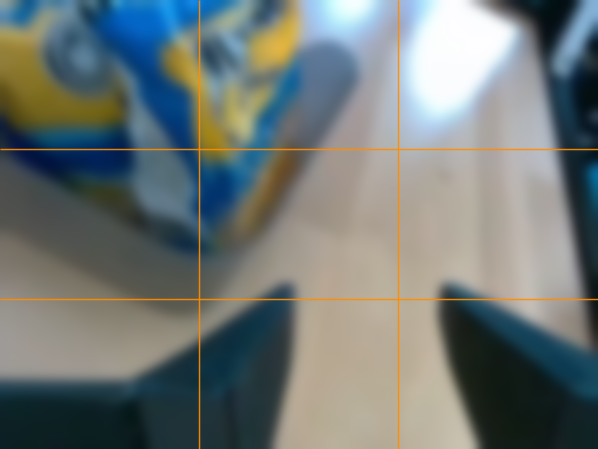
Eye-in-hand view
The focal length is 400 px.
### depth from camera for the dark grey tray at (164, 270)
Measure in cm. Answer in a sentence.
It's roughly 20.0 centimeters from the lens.

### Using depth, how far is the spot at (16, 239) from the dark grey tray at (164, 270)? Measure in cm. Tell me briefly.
Approximately 6.4 centimeters.

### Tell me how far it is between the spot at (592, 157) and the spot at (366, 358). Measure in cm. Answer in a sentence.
My estimate is 63.3 centimeters.

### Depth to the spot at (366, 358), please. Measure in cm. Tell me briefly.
Depth: 20.7 centimeters.

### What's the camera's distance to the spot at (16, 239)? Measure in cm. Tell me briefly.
Around 18.8 centimeters.

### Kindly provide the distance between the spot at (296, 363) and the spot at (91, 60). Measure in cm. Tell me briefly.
Approximately 14.9 centimeters.

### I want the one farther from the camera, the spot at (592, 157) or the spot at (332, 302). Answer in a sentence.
The spot at (592, 157) is further away.

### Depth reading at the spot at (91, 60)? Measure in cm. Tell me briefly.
Roughly 12.4 centimeters from the viewpoint.

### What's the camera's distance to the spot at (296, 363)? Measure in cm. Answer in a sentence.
The spot at (296, 363) sits about 19.5 centimeters away.

